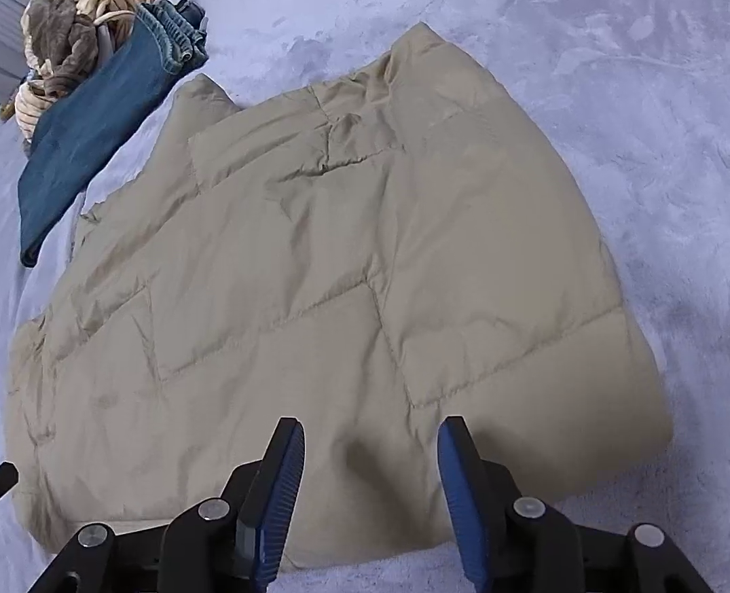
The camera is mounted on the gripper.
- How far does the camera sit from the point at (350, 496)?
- 141 mm
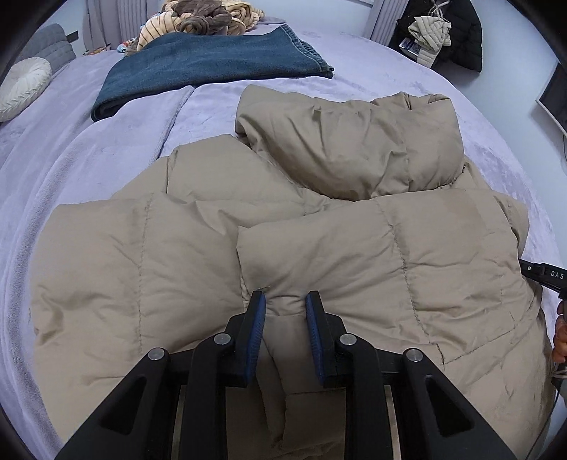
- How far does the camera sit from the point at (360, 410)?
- 44 mm
